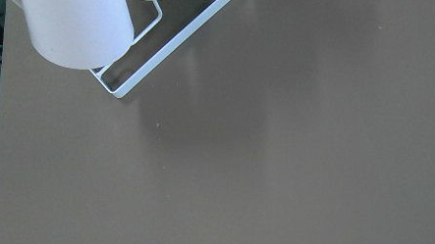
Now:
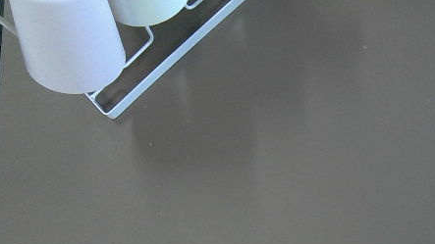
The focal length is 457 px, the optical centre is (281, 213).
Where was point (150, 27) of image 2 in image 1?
[158, 2]
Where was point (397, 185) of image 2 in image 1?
[410, 171]
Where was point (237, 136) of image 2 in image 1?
[246, 118]
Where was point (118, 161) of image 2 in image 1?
[124, 141]
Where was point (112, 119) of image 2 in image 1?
[118, 98]
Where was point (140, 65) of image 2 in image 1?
[148, 42]
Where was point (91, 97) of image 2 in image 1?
[97, 75]
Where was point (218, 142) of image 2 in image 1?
[227, 124]
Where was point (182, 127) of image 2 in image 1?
[190, 108]
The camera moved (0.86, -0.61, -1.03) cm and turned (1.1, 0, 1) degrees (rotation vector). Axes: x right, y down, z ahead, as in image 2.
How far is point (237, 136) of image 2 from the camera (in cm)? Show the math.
In image 1: (246, 118)
Lens distortion: small
Corrected for the turn = (246, 118) rotated by (-1.1, 0, -1) degrees = (245, 128)
Shift in x = 245 − 237 = 8 px, too small to triangulate
Depth ≈ 43.0 cm
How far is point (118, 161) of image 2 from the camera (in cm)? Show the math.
In image 1: (124, 141)
Lens distortion: small
Corrected for the turn = (124, 141) rotated by (-1.1, 0, -1) degrees = (123, 153)
Shift in y = 153 − 161 = -8 px, too small to triangulate
Depth ≈ 43.9 cm
